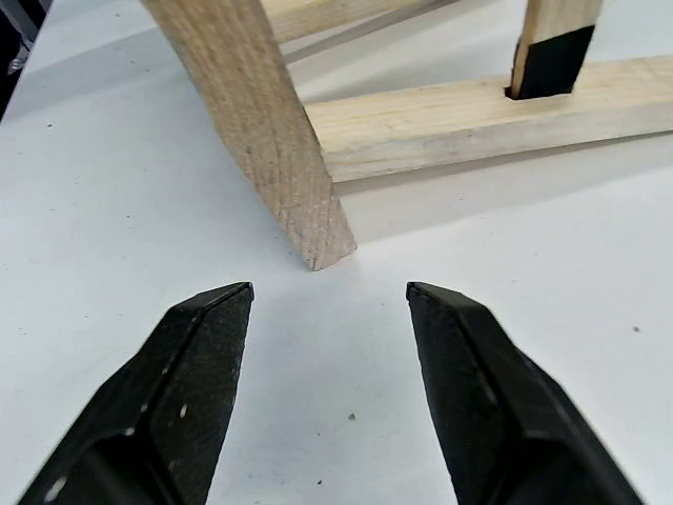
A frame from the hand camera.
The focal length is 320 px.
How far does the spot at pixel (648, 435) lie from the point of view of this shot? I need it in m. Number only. 0.10
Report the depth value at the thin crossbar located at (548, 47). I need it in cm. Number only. 13
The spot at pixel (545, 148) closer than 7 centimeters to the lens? No
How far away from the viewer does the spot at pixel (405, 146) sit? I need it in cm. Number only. 15
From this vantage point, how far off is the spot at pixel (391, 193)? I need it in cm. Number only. 16
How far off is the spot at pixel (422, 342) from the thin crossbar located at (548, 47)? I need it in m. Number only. 0.13
